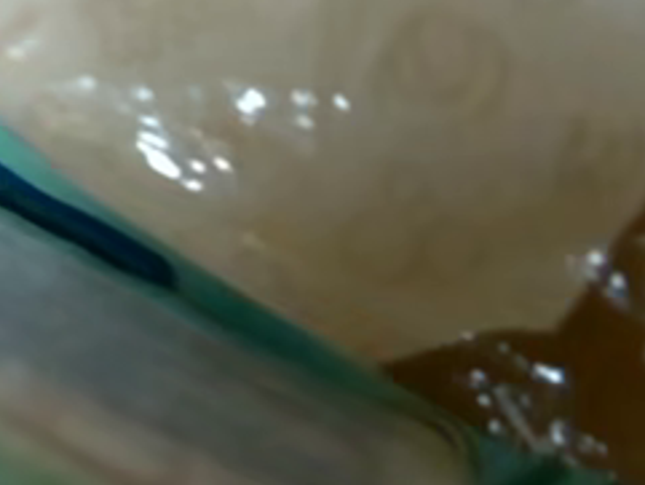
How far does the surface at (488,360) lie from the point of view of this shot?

Depth: 82 mm.

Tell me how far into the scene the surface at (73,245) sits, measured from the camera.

Close to 84 mm.

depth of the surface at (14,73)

About 80 mm.

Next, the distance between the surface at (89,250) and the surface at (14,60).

They're about 19 mm apart.

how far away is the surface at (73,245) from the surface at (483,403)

About 42 mm apart.

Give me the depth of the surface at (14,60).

That's 80 mm.

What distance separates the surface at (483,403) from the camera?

I'd say 83 mm.

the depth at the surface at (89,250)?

84 mm from the camera.

